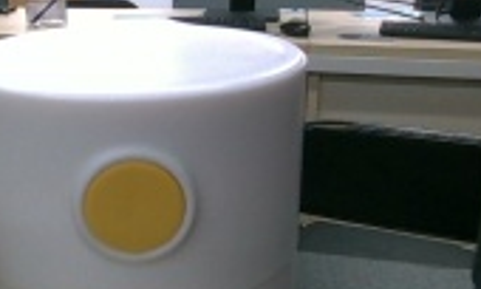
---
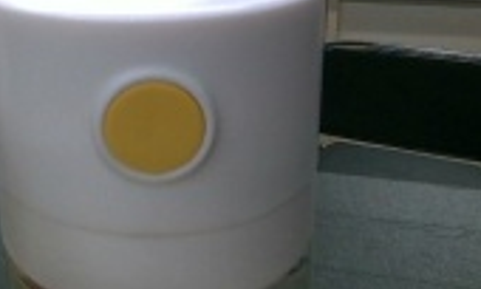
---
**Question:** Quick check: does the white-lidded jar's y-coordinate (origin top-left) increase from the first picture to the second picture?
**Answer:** No

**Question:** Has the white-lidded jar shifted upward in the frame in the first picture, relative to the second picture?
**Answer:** No

